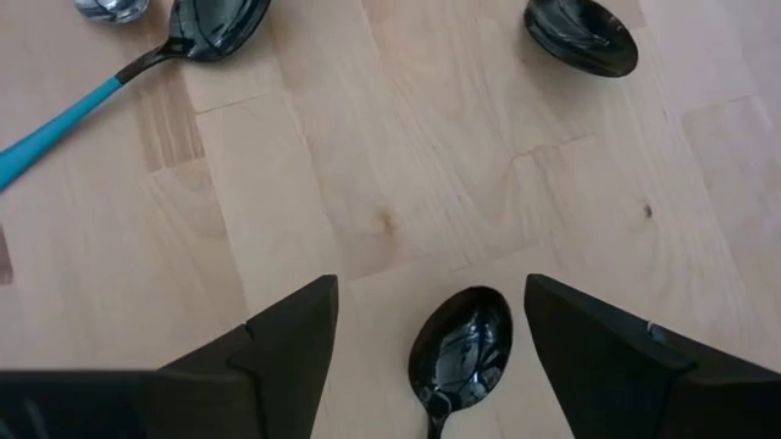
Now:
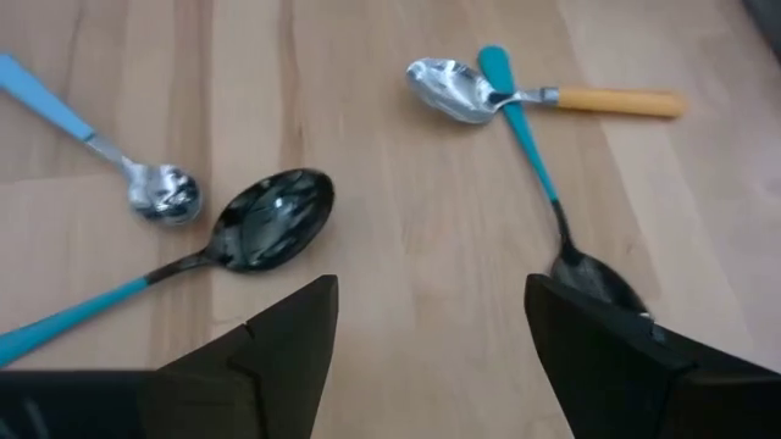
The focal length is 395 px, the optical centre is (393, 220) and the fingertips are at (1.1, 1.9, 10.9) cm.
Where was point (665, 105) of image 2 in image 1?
out of view
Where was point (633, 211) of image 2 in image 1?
out of view
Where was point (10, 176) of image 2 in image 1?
out of view
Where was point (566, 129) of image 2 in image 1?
out of view
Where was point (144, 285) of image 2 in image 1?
[119, 85]
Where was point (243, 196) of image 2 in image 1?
out of view
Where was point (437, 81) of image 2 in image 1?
out of view
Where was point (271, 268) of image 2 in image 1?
[236, 50]
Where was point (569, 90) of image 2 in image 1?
out of view
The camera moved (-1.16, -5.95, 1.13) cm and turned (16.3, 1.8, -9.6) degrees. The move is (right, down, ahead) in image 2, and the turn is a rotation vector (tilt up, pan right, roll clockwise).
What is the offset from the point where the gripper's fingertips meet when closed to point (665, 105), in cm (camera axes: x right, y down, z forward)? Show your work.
Match in image 1: out of view, so can't triangulate
Depth by eye ≈ 25.4 cm
Right of the camera ≈ 17.7 cm
Down from the camera ≈ -7.5 cm
Offset = (right, down, depth) - fingertips = (17.7, -7.5, 25.4) - (1.1, 1.9, 10.9) = (16.6, -9.4, 14.5) cm
Would the fingertips close on that exact spot? no
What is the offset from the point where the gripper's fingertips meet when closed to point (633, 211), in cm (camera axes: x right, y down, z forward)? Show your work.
Match in image 1: out of view, so can't triangulate
Depth by eye ≈ 22.9 cm
Right of the camera ≈ 14.1 cm
Down from the camera ≈ -0.5 cm
Offset = (right, down, depth) - fingertips = (14.1, -0.5, 22.9) - (1.1, 1.9, 10.9) = (13.0, -2.4, 12.0) cm
Would the fingertips close on that exact spot? no
